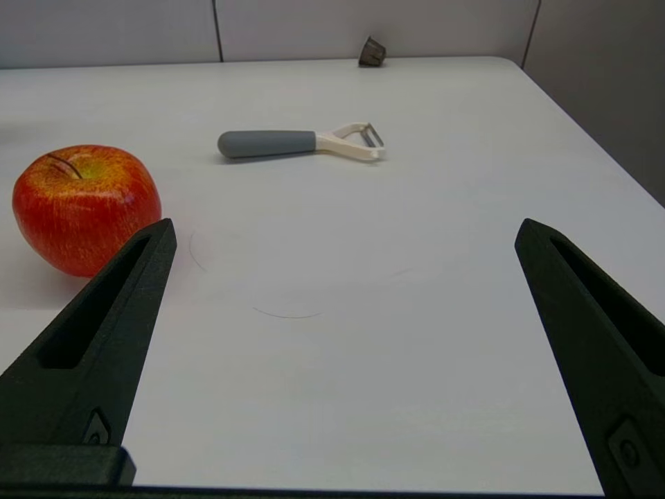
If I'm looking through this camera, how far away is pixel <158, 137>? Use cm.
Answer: 46.6 cm
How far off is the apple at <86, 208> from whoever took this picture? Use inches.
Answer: 10.1 in
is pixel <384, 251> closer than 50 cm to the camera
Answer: yes
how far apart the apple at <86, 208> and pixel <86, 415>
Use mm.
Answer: 215 mm
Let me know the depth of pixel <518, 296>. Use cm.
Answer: 30.2 cm
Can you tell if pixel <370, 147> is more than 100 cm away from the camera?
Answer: no
